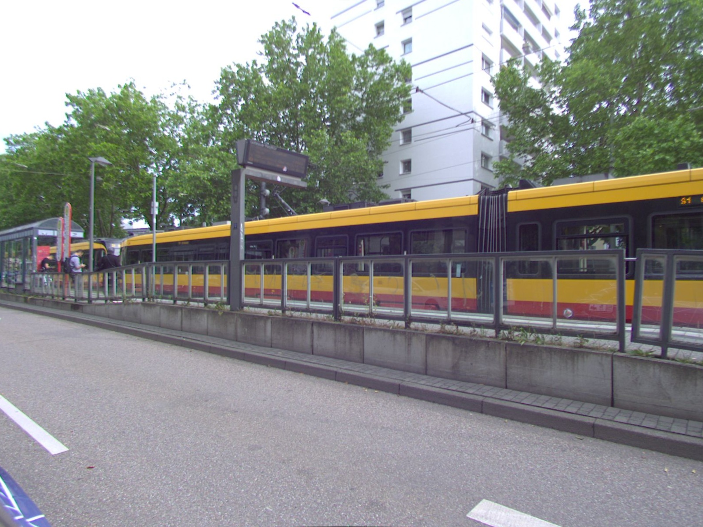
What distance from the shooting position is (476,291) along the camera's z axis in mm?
11152

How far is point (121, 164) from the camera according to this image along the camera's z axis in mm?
36563

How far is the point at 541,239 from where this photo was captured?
1227cm

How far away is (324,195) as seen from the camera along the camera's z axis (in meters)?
32.8

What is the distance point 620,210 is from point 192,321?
360 inches

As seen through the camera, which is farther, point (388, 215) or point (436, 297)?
point (388, 215)

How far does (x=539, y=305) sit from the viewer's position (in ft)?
33.3

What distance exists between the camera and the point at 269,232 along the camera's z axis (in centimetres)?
1671

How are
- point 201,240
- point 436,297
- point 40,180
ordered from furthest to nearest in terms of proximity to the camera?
point 40,180, point 201,240, point 436,297

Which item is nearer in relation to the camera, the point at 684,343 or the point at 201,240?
the point at 684,343

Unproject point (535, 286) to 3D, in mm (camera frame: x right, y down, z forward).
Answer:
(4273, 522, 10205)

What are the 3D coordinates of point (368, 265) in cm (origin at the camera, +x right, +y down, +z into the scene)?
(24, 2, 611)

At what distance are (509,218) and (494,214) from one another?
36 centimetres

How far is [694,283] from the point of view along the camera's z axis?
8367 millimetres

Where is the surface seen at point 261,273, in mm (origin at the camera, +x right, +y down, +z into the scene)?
(-1592, 170, 7713)

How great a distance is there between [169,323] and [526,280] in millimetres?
8181

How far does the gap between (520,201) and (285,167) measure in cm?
564

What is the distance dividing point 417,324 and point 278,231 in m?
11.4

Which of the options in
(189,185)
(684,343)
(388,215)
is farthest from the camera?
(189,185)

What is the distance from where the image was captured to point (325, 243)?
17988 millimetres

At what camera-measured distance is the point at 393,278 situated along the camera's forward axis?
504 inches

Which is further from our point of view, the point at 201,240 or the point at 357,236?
the point at 201,240

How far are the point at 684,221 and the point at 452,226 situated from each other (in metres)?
5.29
